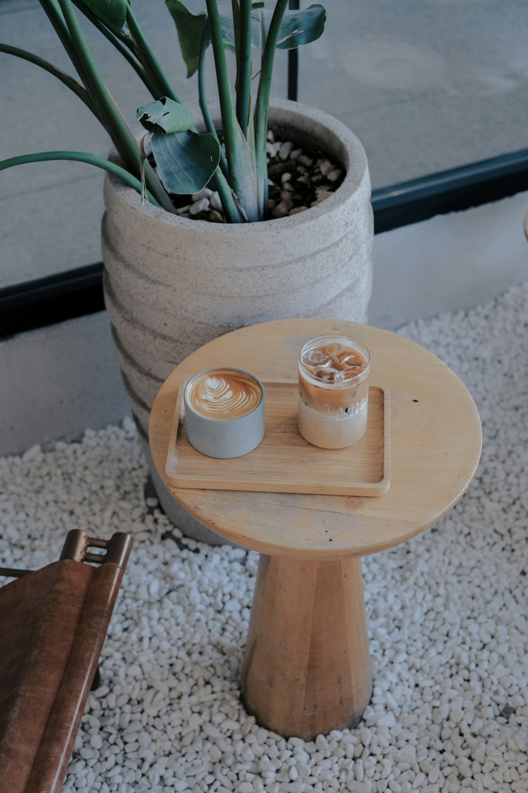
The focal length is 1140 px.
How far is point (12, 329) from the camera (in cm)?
192.9
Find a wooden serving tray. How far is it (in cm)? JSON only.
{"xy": [289, 453], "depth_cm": 130.1}
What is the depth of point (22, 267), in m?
2.05
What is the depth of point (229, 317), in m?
1.52
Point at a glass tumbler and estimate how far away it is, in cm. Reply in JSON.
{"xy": [333, 391], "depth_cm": 125.4}
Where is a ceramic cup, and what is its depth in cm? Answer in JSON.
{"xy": [224, 412], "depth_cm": 129.0}
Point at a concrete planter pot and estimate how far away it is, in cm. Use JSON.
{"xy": [232, 269], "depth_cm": 147.1}
